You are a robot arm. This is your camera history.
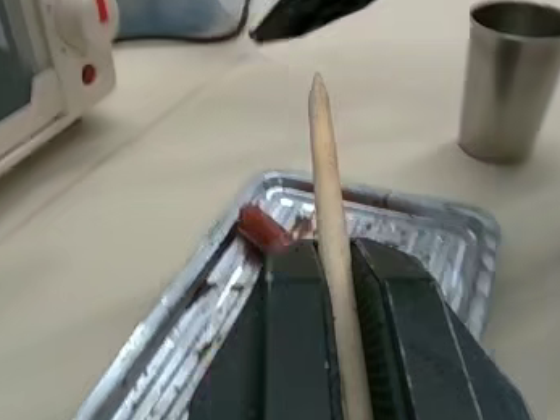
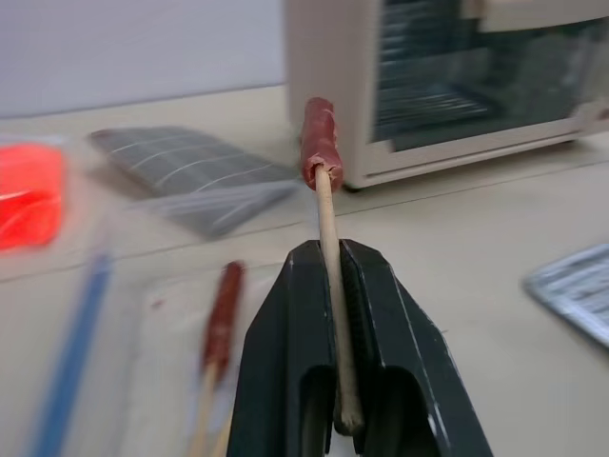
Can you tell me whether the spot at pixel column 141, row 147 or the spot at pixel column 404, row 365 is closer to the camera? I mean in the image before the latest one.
Of the spot at pixel column 404, row 365 and the spot at pixel column 141, row 147, the one nearer the lens is the spot at pixel column 404, row 365.
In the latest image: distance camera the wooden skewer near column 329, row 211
The wooden skewer near column 329, row 211 is at a depth of 4 in.
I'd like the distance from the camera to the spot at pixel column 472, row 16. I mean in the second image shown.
The spot at pixel column 472, row 16 is at a depth of 11 in.
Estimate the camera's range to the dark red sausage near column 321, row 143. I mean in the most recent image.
The camera sees the dark red sausage near column 321, row 143 at a depth of 5 in.
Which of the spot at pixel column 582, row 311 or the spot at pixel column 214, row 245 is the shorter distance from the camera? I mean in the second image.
From the camera's viewpoint, the closer of the spot at pixel column 582, row 311 and the spot at pixel column 214, row 245 is the spot at pixel column 582, row 311.
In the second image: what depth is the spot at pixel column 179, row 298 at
Seen from the camera, the spot at pixel column 179, row 298 lies at a depth of 10 in.
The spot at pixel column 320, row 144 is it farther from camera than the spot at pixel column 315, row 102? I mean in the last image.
No
